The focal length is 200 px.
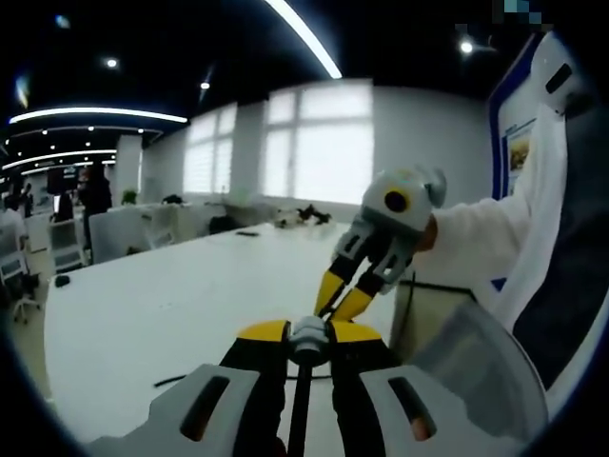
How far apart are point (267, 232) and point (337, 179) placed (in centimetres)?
133.6

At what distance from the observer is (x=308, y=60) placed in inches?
80.59

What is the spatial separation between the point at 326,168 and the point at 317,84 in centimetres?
128.1

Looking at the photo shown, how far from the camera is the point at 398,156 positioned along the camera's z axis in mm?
2099

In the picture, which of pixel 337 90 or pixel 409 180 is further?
pixel 337 90

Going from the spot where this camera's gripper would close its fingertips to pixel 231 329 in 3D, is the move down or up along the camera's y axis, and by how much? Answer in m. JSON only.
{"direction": "down", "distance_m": 0.194}

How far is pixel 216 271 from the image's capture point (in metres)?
0.759

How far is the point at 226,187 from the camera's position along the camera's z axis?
10.461ft

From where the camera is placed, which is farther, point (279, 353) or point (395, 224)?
point (395, 224)

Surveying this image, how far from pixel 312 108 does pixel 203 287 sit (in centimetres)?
261.2

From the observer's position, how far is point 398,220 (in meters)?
0.184

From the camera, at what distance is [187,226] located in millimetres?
2503

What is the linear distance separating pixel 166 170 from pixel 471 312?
5.442 meters

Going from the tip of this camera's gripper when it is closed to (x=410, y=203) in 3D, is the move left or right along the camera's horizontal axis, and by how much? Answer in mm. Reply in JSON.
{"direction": "right", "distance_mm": 94}

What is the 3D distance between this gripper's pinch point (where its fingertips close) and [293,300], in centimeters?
53.2

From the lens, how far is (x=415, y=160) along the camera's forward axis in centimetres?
202.1

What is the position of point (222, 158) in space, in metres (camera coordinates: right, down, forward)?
(-1.487, -1.251, 3.139)

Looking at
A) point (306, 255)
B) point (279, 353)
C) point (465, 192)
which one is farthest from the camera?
point (465, 192)

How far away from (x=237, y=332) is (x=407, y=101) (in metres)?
2.731

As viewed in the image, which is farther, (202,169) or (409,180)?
(202,169)

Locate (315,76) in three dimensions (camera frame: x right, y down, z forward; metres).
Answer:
(0.114, -2.186, 2.259)

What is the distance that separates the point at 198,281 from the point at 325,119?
2.456 meters

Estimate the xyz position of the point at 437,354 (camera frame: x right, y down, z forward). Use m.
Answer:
(0.209, 0.200, 0.227)

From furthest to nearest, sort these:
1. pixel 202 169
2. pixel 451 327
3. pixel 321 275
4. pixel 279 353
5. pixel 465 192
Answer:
pixel 202 169 → pixel 465 192 → pixel 321 275 → pixel 451 327 → pixel 279 353

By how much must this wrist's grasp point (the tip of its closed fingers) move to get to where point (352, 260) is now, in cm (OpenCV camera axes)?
(4.1, -2.9, 7.8)

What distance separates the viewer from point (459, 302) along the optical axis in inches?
73.01

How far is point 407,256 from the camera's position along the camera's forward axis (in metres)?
0.190
